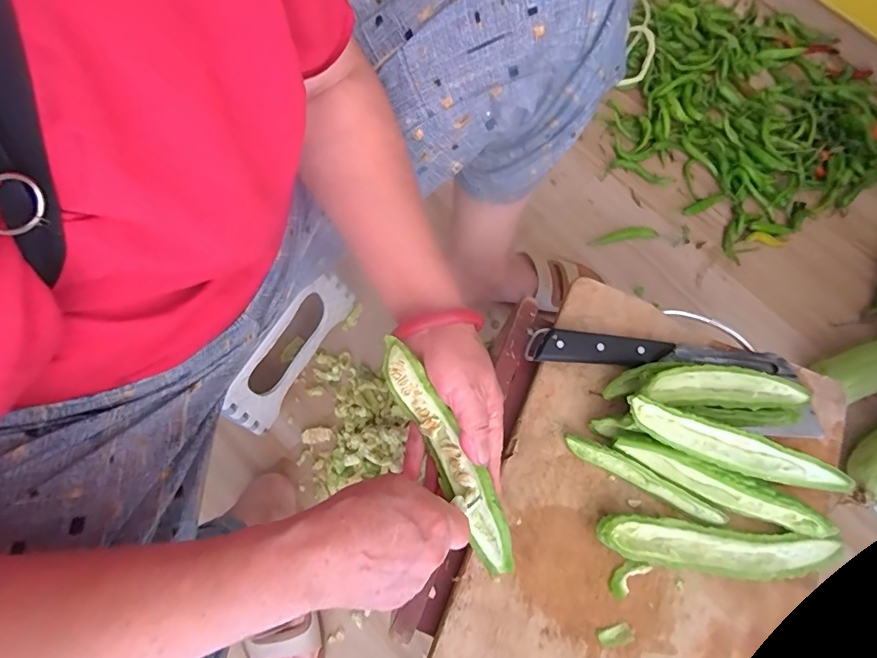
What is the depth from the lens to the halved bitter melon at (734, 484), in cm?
40.8
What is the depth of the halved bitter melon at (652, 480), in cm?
42.2
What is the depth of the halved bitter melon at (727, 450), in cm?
38.4
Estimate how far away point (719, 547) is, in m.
0.400
